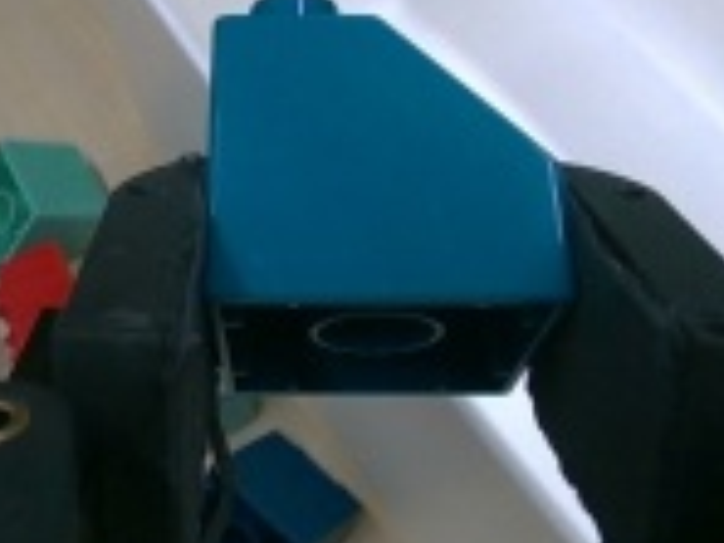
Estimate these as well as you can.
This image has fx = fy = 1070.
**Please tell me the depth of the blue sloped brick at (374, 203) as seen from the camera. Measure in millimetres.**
92 millimetres

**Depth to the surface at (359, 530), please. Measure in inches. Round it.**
11 inches

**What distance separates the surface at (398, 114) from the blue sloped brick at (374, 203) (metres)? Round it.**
0.01 metres

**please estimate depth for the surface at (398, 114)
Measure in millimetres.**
95 millimetres

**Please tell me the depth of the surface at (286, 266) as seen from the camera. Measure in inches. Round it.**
4 inches

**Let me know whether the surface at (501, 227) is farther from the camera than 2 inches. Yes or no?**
yes

